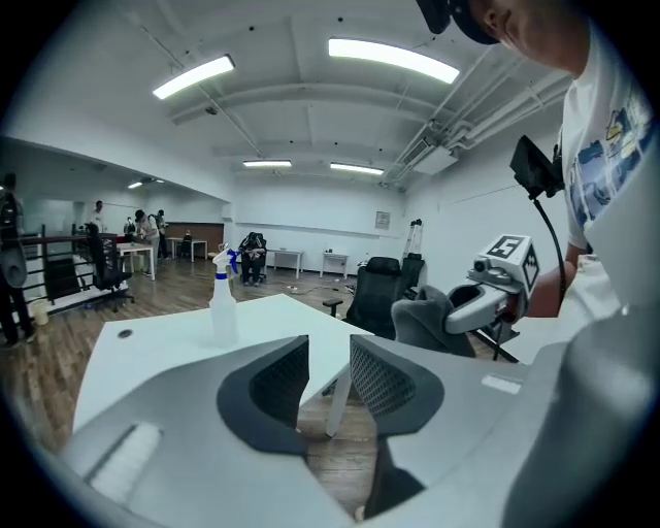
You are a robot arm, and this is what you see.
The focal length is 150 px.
How much further away from here is the point at x=209, y=203 than the point at x=372, y=152 in m? Number only.
1.19
Which is further into the scene, the point at x=210, y=285 or the point at x=367, y=281?
point at x=210, y=285
In three-dimensional space, how far apart are the point at pixel x=422, y=320 and the point at x=209, y=203 in m? Number only.
6.24
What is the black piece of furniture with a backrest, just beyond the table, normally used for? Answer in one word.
Sitting
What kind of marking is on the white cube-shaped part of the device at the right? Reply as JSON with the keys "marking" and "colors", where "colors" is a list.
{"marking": "square fiducial-style marker", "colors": ["black", "white"]}
Say the depth of the point at pixel x=422, y=320. (in m) Number only.
0.16
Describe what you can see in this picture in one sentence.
A wide-angle view past a gripper's two jaws shows a white table with a spray bottle on it in a large white-walled room with a wooden floor, a black office chair, a person in a white printed T-shirt close by on the right, and other people in the background.
